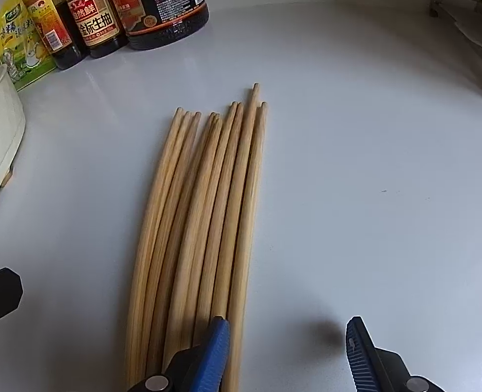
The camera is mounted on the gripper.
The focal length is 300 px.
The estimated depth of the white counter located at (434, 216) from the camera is 0.14 meters.
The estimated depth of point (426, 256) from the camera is 0.12 meters.
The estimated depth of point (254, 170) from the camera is 0.17 meters.
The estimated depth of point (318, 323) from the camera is 0.12 meters.
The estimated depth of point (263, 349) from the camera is 0.12 meters.
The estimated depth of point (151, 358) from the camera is 0.12 meters.
